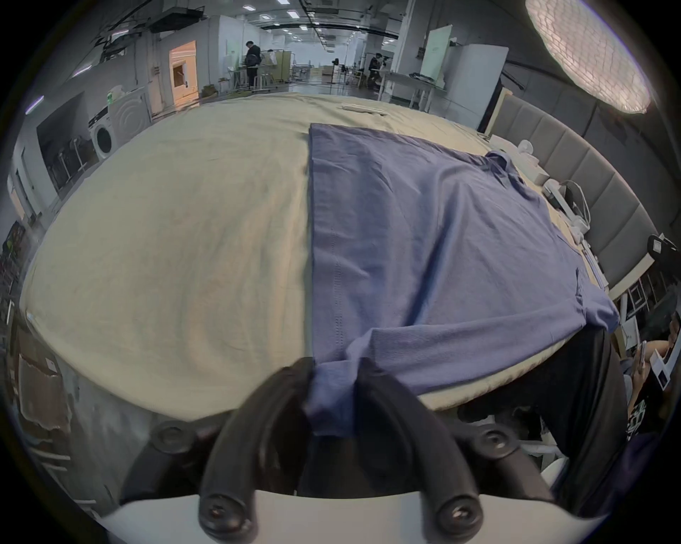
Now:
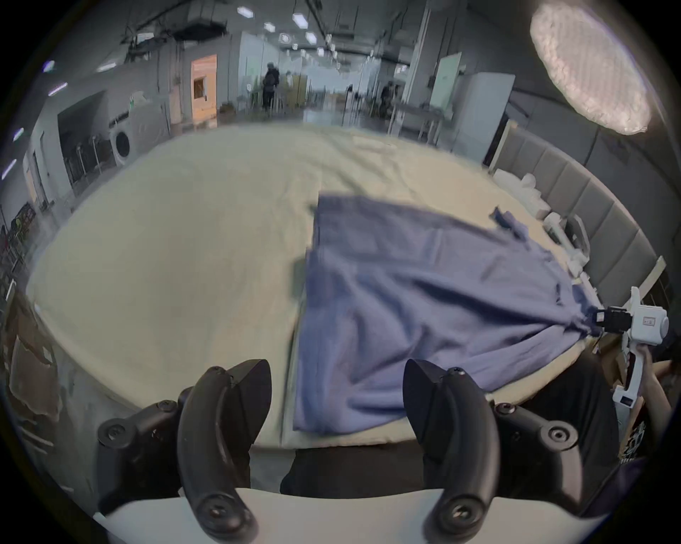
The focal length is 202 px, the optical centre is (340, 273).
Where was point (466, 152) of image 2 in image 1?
[460, 120]
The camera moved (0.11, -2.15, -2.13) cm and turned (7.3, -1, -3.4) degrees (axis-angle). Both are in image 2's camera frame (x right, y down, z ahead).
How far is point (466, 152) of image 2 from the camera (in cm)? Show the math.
Match in image 1: (460, 120)
Lens distortion: too large to triangulate
Depth by eye ≈ 242.3 cm
